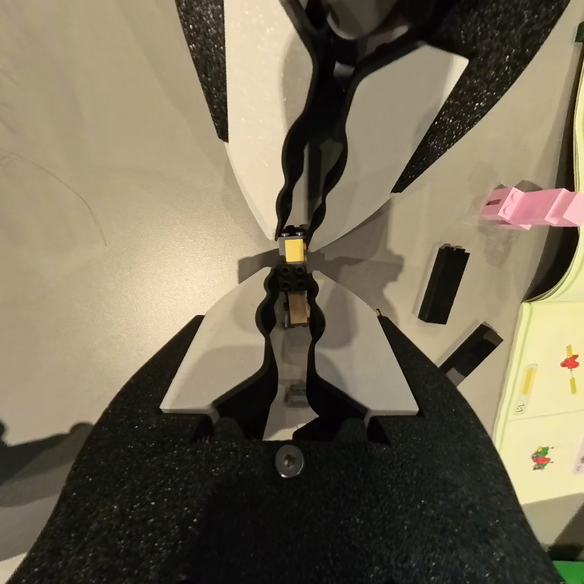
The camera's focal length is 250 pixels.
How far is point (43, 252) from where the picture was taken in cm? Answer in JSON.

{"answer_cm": 13.4}

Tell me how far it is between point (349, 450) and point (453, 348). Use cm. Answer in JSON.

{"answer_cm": 16.8}

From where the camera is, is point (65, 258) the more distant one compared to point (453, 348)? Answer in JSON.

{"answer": false}

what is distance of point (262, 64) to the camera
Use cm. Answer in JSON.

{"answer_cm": 7.3}

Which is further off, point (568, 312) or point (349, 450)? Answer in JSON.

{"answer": "point (568, 312)"}

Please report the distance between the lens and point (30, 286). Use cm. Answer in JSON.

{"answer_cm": 13.8}

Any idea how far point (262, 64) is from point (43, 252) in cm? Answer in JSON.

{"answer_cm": 14.8}

